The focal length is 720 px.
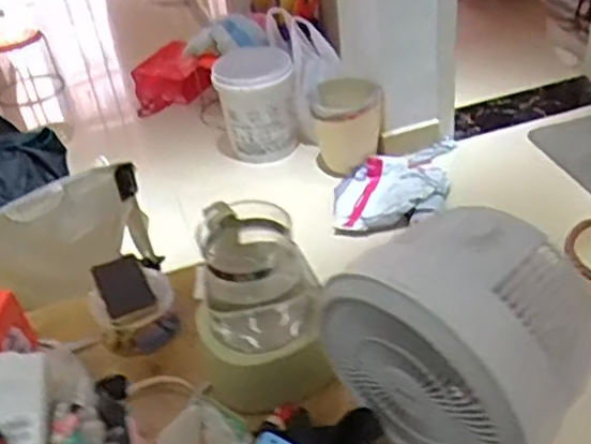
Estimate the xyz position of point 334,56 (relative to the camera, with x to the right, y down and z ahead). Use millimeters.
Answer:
(144, -600, 2677)

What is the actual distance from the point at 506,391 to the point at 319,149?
2225 mm

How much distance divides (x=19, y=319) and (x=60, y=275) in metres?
0.821

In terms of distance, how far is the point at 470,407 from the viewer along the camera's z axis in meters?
0.690

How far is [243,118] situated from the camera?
2814 mm

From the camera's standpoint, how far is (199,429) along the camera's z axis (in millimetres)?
858

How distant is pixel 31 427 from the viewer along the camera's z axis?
0.680 metres

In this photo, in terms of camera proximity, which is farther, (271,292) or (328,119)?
(328,119)

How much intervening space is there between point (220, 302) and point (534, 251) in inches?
15.58

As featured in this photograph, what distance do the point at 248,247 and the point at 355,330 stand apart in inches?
10.41

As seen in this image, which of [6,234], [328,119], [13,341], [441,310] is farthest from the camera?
[328,119]

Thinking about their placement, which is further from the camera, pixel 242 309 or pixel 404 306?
pixel 242 309

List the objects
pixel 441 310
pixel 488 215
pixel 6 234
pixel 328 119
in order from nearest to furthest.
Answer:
pixel 441 310, pixel 488 215, pixel 6 234, pixel 328 119

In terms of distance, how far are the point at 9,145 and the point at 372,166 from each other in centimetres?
125.8

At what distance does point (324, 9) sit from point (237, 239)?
2076 millimetres

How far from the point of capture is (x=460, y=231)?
718mm

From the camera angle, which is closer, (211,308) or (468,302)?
(468,302)

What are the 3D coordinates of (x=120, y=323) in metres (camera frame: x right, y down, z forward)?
(-0.249, 0.145, 1.030)

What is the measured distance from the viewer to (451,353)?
640mm

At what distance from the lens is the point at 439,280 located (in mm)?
667

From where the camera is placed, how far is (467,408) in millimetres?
694

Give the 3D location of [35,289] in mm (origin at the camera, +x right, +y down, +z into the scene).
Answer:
(-601, 156, 1684)

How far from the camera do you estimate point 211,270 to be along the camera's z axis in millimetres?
871
